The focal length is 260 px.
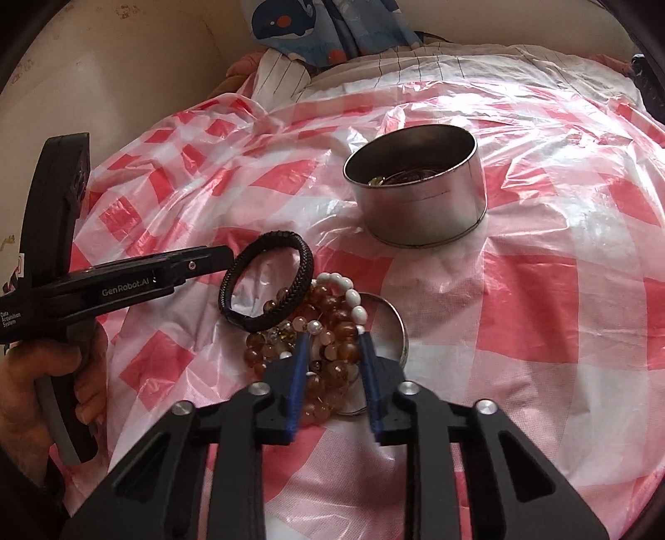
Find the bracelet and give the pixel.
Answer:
(270, 283)

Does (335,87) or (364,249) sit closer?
(364,249)

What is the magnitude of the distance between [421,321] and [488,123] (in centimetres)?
25.1

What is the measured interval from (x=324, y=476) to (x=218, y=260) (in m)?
0.151

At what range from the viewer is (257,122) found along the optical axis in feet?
1.612

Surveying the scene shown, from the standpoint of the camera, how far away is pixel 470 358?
0.322 ft

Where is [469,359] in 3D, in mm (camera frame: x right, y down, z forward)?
(60, 36, 98)

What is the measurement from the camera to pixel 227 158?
44.8cm

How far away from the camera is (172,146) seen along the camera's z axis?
370mm

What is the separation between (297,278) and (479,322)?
98 mm

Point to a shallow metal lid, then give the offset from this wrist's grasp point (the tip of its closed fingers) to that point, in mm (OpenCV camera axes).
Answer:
(395, 327), offset (29, -12, -6)

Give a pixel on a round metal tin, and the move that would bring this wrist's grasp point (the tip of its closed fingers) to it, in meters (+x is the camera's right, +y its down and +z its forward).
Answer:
[420, 195], offset (0.046, -0.082, 0.001)

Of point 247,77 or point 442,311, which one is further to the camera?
point 247,77

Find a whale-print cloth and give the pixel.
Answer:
[324,33]

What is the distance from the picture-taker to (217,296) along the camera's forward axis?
0.573ft

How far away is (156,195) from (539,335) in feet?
1.625

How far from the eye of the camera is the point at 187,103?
73.3 centimetres

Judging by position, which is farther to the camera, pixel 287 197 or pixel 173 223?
pixel 173 223

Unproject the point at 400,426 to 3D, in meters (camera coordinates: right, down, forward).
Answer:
(0.020, 0.043, 0.064)

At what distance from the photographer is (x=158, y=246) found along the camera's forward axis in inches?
11.14

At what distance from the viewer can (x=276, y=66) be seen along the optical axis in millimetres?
551
